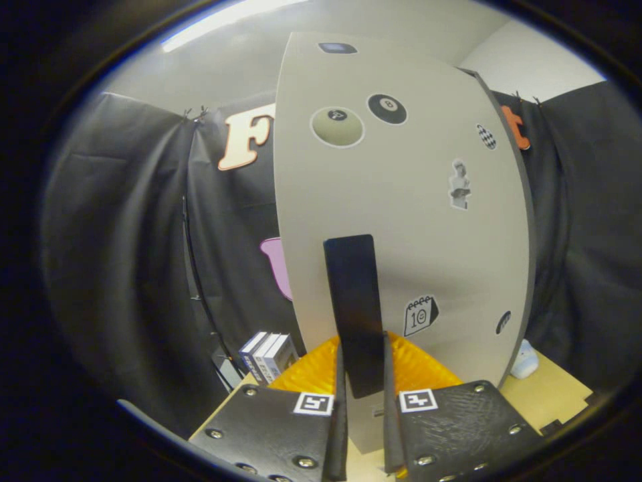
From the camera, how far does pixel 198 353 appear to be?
0.758 meters

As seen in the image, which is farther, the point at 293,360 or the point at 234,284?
the point at 234,284

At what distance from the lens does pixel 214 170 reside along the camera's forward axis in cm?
82.5

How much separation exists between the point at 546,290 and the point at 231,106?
1911 millimetres

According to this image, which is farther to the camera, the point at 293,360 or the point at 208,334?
the point at 208,334

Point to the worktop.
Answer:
[552,391]

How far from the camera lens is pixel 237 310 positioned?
2.723ft

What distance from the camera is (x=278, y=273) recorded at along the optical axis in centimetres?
79.8

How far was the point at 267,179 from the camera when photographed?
793 mm

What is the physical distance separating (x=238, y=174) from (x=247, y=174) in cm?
4.5

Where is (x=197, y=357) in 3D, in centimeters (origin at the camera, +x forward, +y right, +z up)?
(74.7, -60.6, -57.7)

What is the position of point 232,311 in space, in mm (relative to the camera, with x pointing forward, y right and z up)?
(831, -388, -328)

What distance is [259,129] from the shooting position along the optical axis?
78.6 centimetres

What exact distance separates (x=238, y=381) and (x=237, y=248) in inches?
31.54

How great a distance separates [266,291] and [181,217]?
52.3cm

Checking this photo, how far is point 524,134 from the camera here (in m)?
0.570

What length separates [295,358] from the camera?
636 millimetres

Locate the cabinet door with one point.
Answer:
(401, 221)
